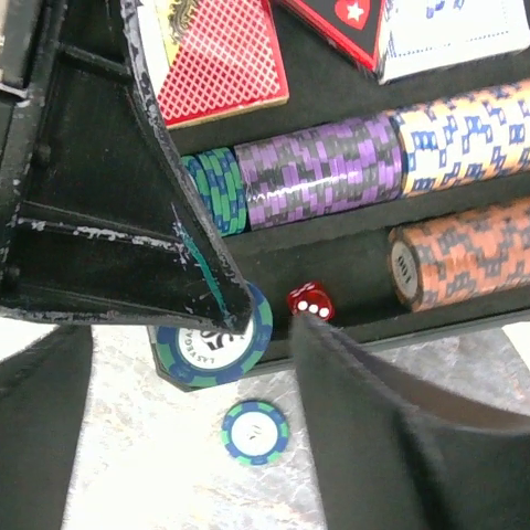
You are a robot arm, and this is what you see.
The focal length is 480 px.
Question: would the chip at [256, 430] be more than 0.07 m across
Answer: no

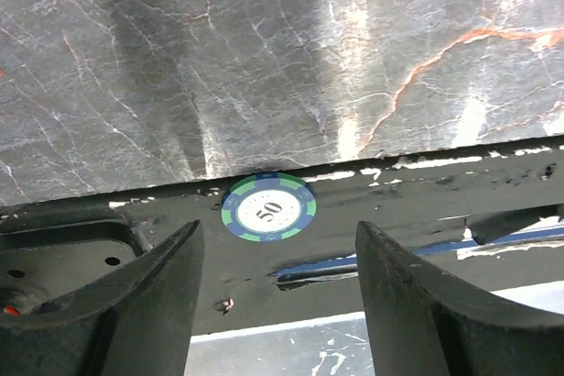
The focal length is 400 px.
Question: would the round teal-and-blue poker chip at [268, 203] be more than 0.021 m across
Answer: yes

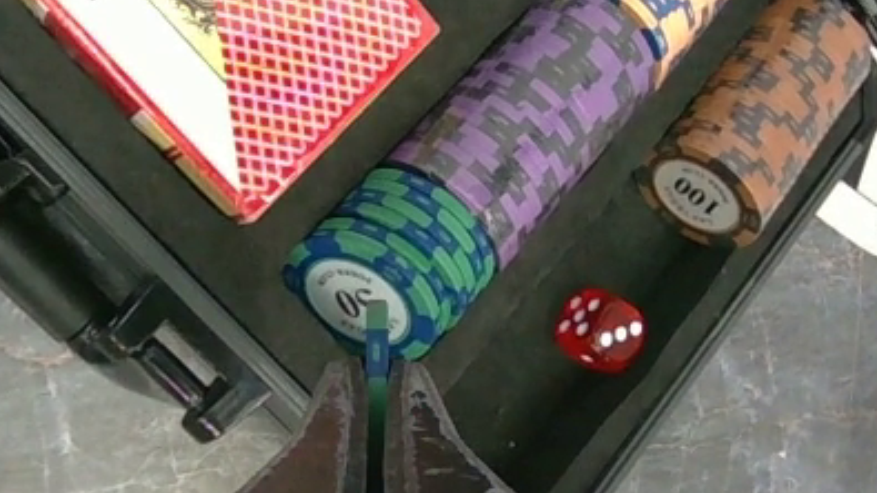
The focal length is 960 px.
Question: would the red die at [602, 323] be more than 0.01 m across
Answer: yes

